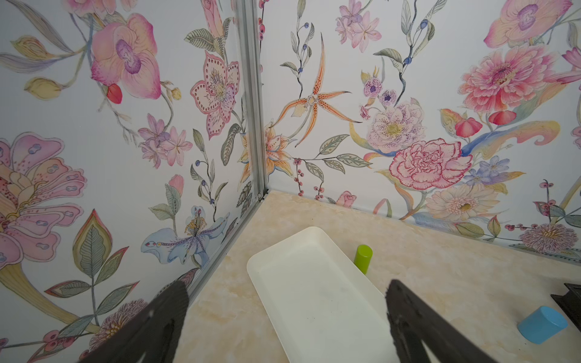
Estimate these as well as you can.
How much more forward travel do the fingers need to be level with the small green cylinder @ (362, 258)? 0.228 meters
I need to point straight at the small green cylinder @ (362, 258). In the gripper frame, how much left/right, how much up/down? Right: 0.148 meters; down: 0.228 meters
